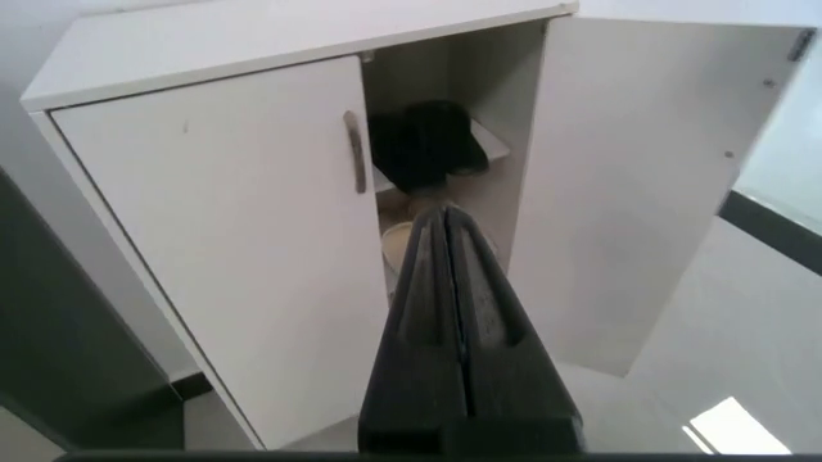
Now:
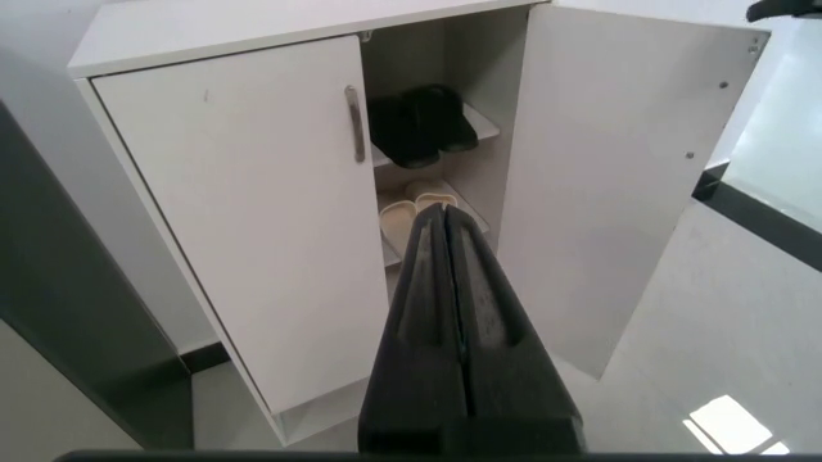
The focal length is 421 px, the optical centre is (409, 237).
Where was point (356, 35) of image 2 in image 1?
[356, 55]
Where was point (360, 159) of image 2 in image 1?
[361, 190]
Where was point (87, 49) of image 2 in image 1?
[47, 76]
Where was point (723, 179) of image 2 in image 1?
[735, 188]
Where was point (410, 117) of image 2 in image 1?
[414, 136]
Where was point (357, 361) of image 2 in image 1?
[358, 394]
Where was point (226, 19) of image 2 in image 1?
[211, 38]
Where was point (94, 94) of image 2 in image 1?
[55, 129]
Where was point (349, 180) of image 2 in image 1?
[350, 211]
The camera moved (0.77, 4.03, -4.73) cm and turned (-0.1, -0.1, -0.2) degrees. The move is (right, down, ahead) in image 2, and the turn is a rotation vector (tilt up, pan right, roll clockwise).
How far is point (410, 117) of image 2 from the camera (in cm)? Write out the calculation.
Match in image 1: (414, 136)
Lens distortion: small
Without the rotation = (414, 136) rotated by (0.1, 0.1, 0.2) degrees = (415, 135)
Shift in y = 135 − 117 = 18 px
Pixels from centre = 135 − 237 = -102 px
Depth = (focal length × move down − pixels from centre × move ahead) / shift = (421 × 4.03 − (-102) × (-4.73)) / 18 = (1696.63 − 482.46) / 18 = 1214.17 / 18 = 67.5 cm
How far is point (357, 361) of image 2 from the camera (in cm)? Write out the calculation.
Match in image 1: (358, 394)
Lens distortion: small
Without the rotation = (358, 394) rotated by (0.1, 0.1, 0.2) degrees = (358, 393)
Shift in y = 393 − 361 = 32 px
Pixels from centre = 393 − 237 = 156 px
Depth = (focal length × move down − pixels from centre × move ahead) / shift = (421 × 4.03 − 156 × (-4.73)) / 32 = (1696.63 − (-737.88)) / 32 = 2434.51 / 32 = 76.1 cm
